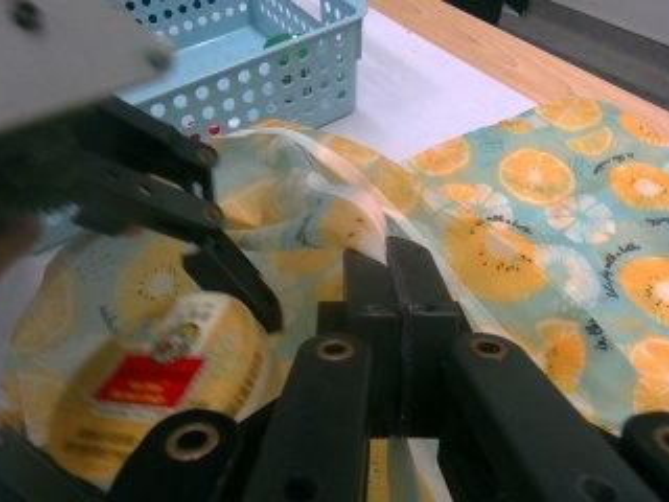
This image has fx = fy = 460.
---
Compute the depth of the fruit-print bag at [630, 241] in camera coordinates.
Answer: 27.1cm
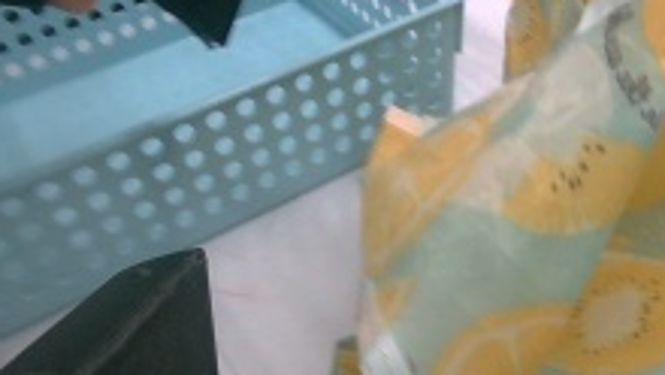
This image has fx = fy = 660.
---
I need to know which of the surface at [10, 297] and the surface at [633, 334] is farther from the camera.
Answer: the surface at [10, 297]
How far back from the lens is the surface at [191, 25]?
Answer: 21.3cm
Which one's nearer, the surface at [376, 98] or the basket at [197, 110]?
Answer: the basket at [197, 110]
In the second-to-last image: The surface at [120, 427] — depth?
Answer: 13.0cm
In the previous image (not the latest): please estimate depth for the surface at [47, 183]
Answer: 11.7cm
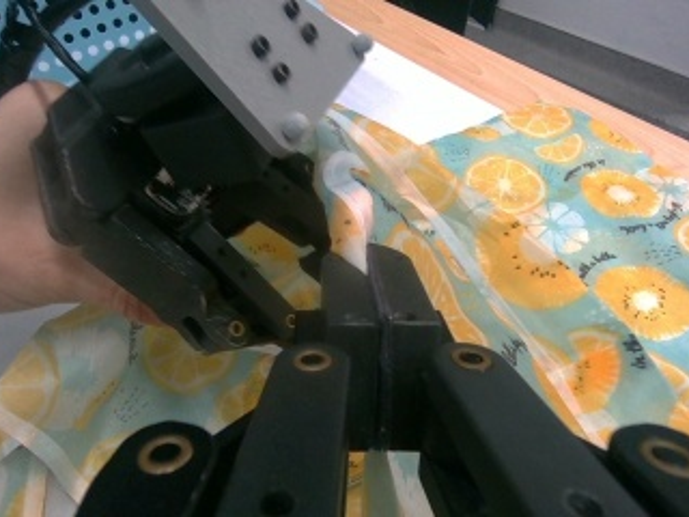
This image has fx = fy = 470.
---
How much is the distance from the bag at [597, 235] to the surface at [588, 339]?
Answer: 8.1cm
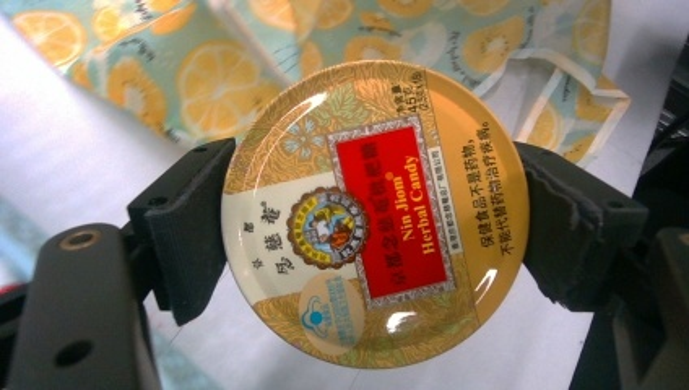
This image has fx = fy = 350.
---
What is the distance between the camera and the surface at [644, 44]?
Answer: 31.0cm
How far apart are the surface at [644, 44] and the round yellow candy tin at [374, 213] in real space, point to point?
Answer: 38.0cm
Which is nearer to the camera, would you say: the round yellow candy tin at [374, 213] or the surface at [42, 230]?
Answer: the round yellow candy tin at [374, 213]
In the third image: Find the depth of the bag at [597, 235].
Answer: 28.3cm
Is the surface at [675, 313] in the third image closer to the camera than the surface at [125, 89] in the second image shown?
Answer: yes
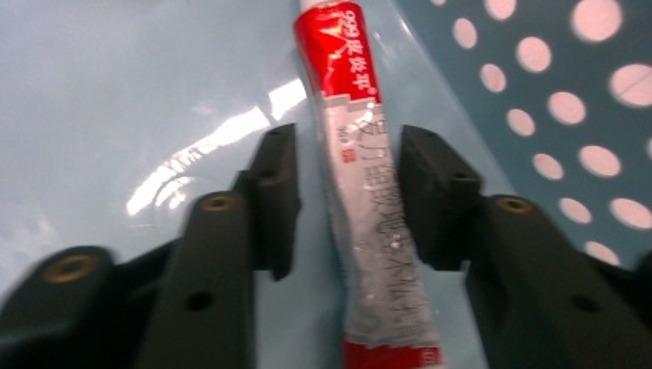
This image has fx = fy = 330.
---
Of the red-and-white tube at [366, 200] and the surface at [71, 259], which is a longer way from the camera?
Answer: the red-and-white tube at [366, 200]
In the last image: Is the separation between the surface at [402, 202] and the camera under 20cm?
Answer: yes
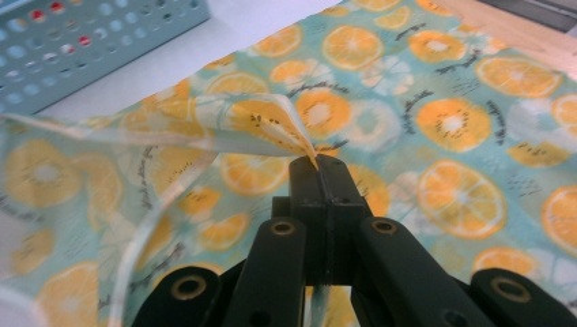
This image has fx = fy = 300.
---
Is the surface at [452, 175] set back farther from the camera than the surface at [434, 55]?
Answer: no
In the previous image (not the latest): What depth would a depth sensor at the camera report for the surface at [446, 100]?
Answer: 11.2cm
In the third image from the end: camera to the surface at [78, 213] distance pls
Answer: 19.8cm
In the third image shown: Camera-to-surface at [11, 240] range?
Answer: 14.7cm
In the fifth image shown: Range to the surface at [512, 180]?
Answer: 10.9cm
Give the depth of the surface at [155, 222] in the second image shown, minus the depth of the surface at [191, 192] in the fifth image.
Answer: 21.7cm
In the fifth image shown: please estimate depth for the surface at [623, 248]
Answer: 8.5cm
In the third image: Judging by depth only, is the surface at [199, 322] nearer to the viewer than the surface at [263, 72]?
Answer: no
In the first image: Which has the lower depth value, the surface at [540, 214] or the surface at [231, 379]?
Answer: the surface at [231, 379]
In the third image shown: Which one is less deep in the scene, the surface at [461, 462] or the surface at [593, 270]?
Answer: the surface at [461, 462]
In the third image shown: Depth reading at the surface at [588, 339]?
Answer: 23.0cm
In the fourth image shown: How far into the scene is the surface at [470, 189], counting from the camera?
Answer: 7.0cm
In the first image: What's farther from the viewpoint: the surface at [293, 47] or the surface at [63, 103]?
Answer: the surface at [293, 47]
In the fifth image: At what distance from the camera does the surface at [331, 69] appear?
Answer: 9.2cm
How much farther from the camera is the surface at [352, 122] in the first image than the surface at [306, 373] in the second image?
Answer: 8.4cm
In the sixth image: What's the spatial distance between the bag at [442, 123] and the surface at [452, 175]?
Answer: 4.1cm
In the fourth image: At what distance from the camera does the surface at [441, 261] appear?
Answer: 7.1cm
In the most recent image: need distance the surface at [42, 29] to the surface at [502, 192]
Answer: 34.2cm
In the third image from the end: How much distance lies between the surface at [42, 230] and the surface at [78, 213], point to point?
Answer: 1.8cm
